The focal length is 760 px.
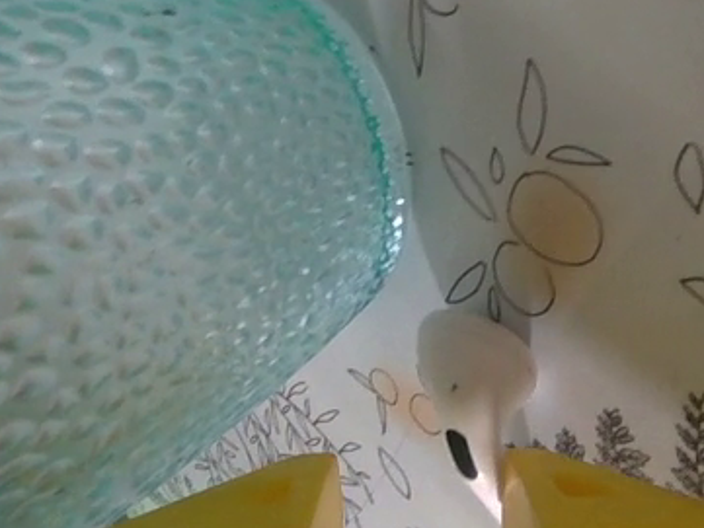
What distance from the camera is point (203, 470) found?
193 mm

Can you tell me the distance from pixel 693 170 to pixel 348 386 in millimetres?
75

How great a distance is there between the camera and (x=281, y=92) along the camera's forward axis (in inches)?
3.30

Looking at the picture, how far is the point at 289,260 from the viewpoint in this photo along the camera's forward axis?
86 mm

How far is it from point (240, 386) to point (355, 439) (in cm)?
5.2

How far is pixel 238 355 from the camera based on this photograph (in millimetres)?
85

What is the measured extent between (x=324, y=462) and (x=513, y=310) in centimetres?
3.0

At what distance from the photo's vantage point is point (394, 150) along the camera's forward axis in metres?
0.098

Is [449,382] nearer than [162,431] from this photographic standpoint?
No

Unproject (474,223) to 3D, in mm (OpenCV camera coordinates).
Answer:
(16, -5, 96)

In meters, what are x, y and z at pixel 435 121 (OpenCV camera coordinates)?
(0.011, -0.018, 0.095)

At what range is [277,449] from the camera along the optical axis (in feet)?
0.522

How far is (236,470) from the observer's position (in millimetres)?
178

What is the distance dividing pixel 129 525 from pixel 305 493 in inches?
0.67

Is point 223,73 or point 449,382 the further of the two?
point 449,382

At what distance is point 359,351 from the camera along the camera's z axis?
0.125 m

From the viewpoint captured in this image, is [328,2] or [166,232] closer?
[166,232]

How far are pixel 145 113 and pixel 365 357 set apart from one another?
65mm

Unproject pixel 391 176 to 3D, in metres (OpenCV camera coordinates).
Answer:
(0.005, -0.011, 0.098)

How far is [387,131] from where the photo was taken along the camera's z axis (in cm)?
9.7

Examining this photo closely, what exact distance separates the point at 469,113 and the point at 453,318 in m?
0.029
